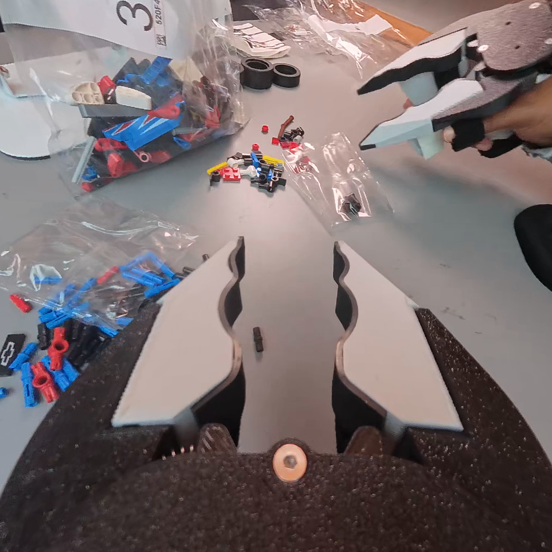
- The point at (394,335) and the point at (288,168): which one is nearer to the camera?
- The point at (394,335), by the look of it.
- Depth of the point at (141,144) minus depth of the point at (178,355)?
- Roughly 6.3 in farther from the camera.
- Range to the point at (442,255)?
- It's about 10.3 in away.
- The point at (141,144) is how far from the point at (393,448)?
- Around 10.3 in, point to point.
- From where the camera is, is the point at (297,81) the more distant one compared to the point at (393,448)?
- yes
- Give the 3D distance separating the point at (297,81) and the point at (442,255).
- It comes to 12.4 in.
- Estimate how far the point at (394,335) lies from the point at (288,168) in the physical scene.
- About 10.2 in.
